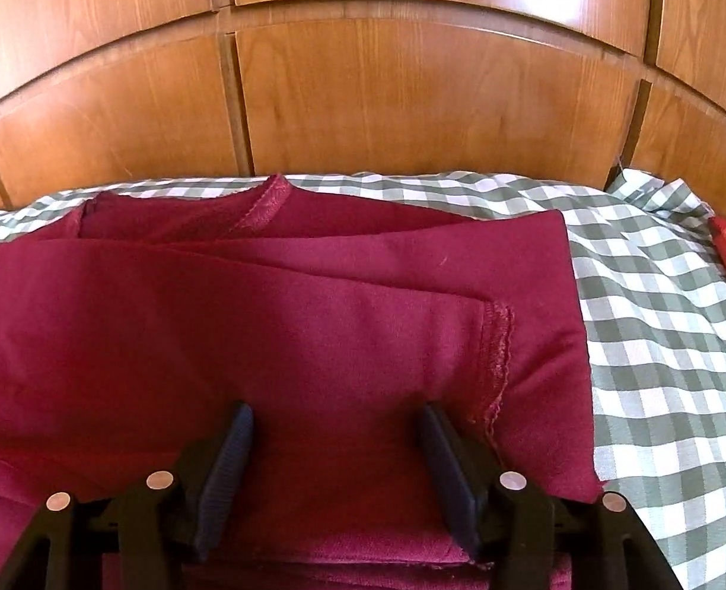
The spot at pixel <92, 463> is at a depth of 3.4 inches.
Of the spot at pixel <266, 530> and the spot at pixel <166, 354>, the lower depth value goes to the spot at pixel <266, 530>.
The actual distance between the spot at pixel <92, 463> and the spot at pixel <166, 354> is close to 1.9 inches.
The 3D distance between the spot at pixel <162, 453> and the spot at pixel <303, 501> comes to 1.9 inches.
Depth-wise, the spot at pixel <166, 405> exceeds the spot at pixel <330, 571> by 1.1 inches.
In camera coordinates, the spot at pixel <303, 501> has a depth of 3.5 inches.
